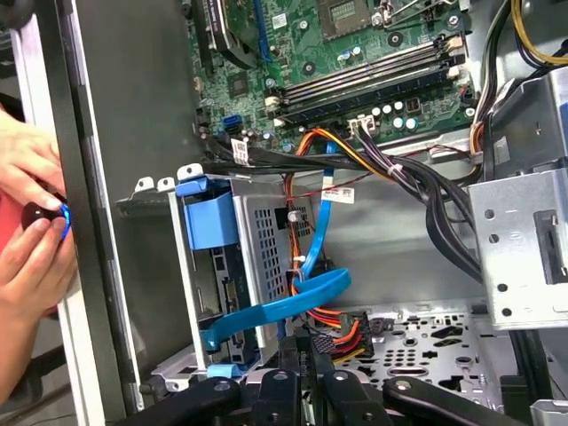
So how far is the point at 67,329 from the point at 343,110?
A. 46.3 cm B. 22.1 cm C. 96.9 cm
A
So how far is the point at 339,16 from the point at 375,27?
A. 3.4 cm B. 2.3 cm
A
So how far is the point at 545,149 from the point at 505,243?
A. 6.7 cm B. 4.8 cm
B
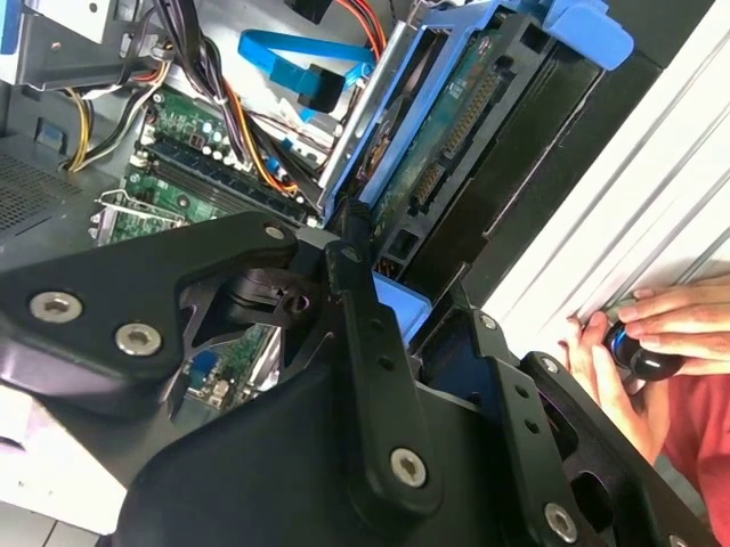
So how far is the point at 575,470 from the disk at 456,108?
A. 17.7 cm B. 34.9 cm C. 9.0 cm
C
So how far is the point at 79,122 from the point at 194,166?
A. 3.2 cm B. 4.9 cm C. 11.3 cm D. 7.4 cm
C
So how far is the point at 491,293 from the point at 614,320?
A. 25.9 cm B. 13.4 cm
A
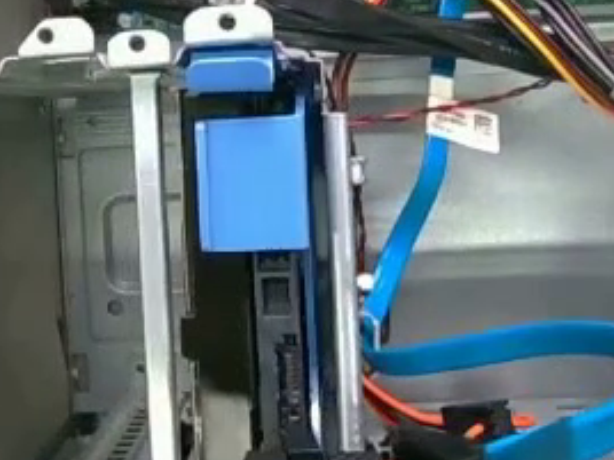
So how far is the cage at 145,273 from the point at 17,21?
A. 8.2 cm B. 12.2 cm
B
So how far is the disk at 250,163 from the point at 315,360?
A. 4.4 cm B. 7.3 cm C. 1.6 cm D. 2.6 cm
A
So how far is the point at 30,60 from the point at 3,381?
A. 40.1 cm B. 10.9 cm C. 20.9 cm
B
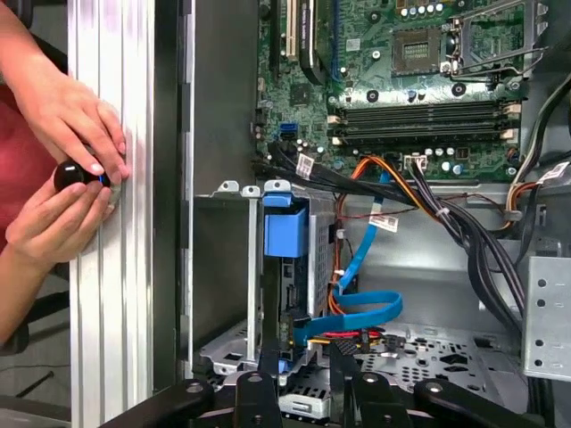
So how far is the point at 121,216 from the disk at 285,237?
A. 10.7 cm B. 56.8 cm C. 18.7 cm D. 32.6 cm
D
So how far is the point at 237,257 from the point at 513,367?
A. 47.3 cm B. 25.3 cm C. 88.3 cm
B
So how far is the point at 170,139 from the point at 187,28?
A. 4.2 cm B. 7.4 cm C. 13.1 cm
B
